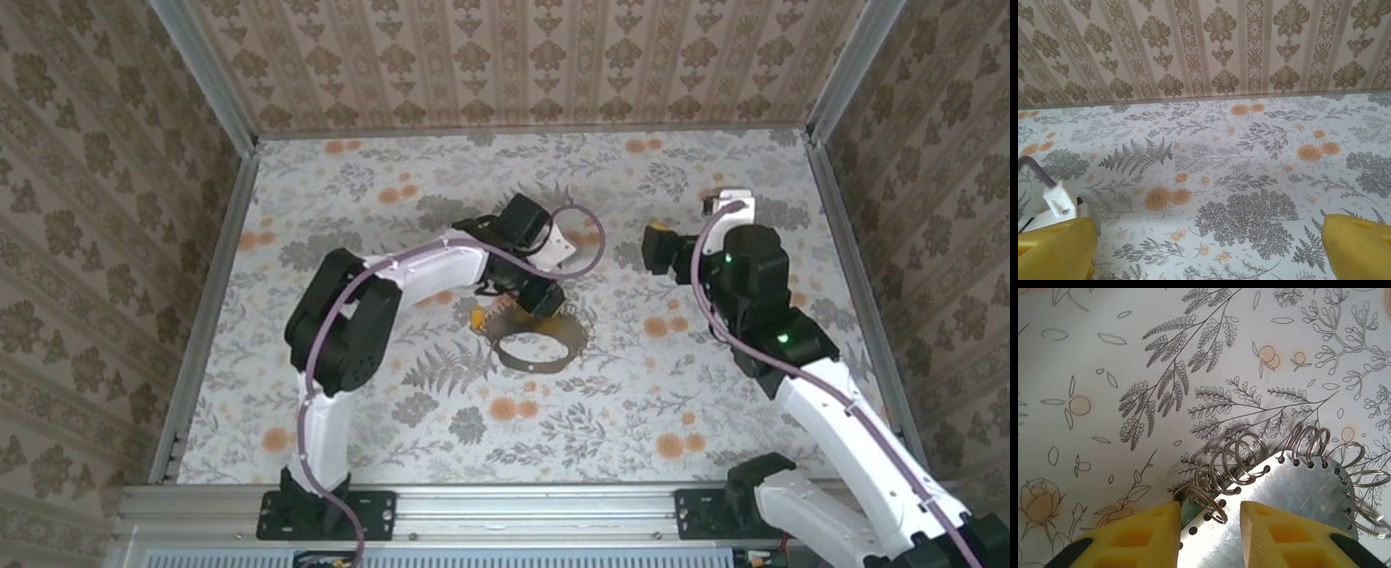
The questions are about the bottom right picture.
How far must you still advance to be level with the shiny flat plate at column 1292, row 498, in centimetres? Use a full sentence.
Along where the gripper points, the separation between its tips and the shiny flat plate at column 1292, row 498 is 3.0 centimetres.
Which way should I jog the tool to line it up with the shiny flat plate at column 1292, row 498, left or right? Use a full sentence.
Aligning the TCP with the shiny flat plate at column 1292, row 498 requires a shift to the right.
